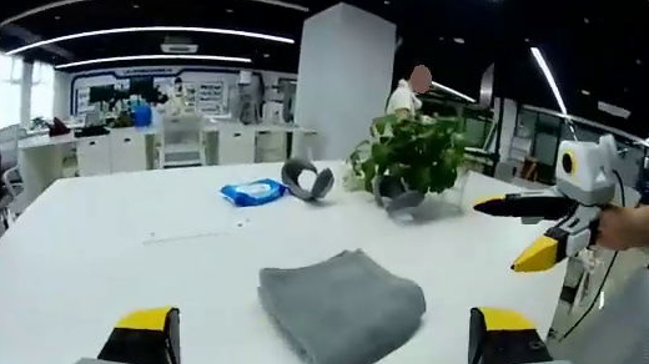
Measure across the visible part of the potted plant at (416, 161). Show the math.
True size ≈ 38.0 cm
Edges: (349, 158), (462, 164)
Apparent size = sqrt((462 - 349)^2 + (164 - 158)^2) = 113 px
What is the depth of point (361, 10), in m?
3.202
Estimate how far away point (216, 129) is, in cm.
257.2
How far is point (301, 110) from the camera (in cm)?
396.5
